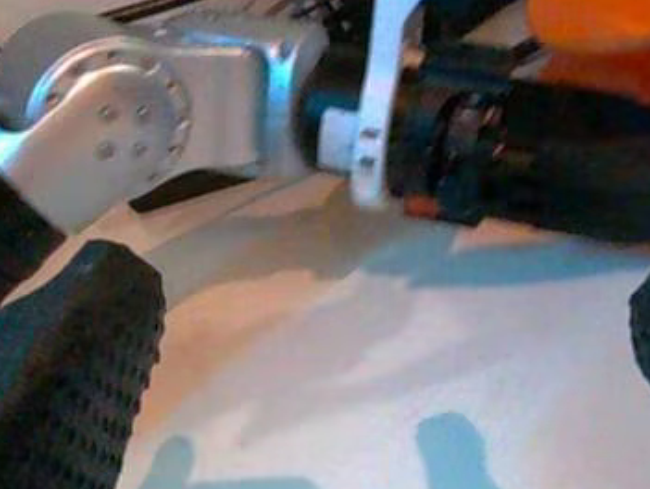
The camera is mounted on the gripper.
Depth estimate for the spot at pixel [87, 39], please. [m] In this image, the depth of the spot at pixel [87, 39] is roughly 0.231 metres.
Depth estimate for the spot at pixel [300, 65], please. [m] In this image, the depth of the spot at pixel [300, 65] is roughly 0.252 metres.
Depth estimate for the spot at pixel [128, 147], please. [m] In this image, the depth of the spot at pixel [128, 147] is roughly 0.243 metres.
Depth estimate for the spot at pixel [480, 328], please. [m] In this image, the depth of the spot at pixel [480, 328] is roughly 0.251 metres.
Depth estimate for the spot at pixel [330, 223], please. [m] In this image, the depth of the spot at pixel [330, 223] is roughly 0.397 metres.
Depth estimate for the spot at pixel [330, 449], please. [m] In this image, the depth of the spot at pixel [330, 449] is roughly 0.240 metres.
